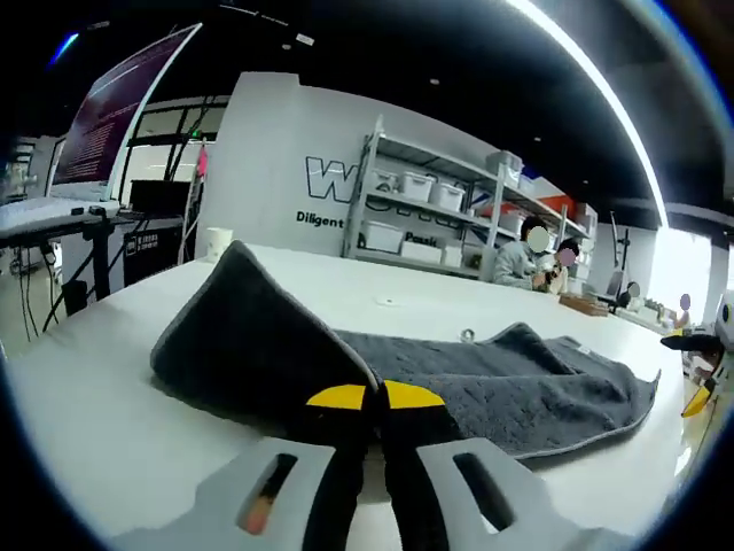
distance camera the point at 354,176 254.6 centimeters
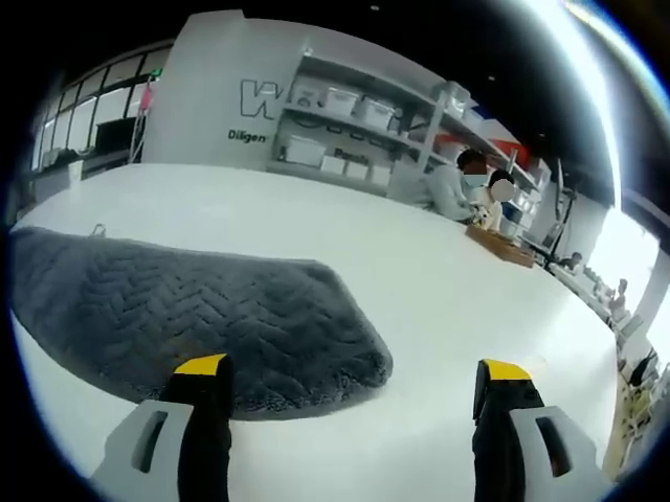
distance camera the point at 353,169 217.7 centimeters
